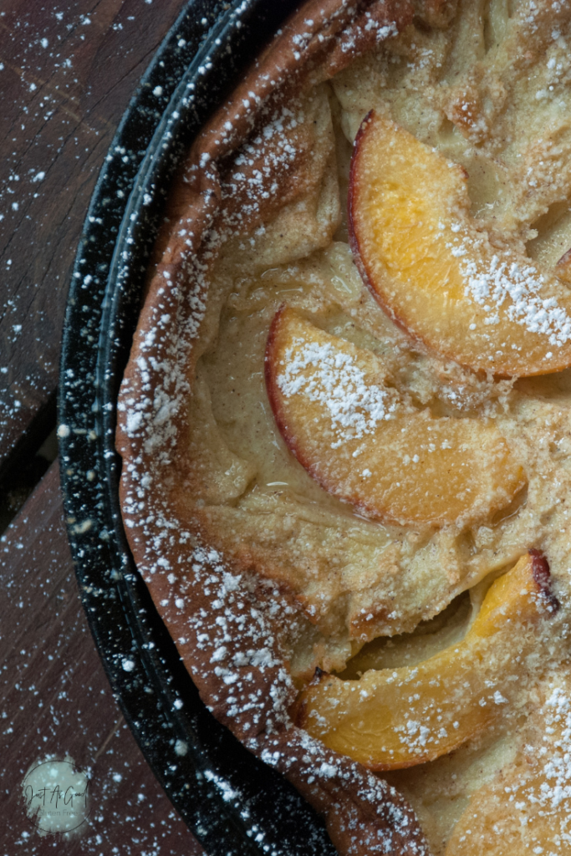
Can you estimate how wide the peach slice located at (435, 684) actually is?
0.020 meters

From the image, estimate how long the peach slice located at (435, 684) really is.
0.062 meters

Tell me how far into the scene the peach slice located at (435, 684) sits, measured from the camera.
0.198 meters

